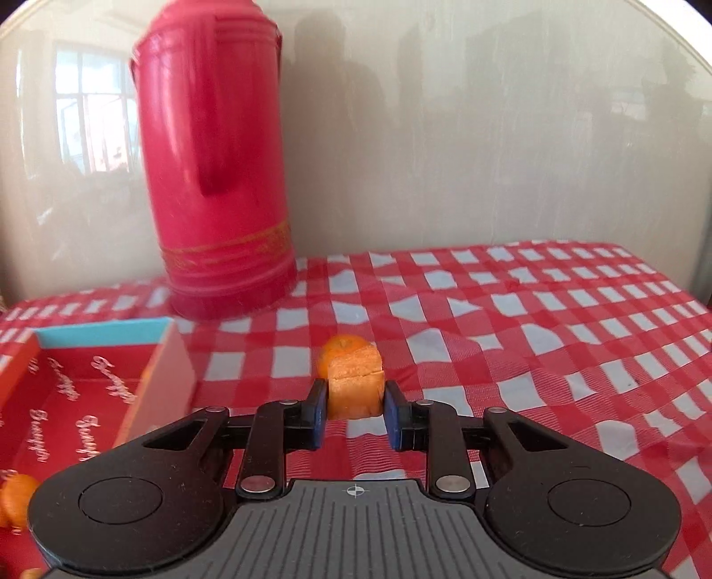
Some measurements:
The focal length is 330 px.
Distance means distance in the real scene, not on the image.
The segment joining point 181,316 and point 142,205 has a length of twenty centimetres.
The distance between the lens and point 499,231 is forty-seven centimetres.
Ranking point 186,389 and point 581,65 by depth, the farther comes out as point 581,65.
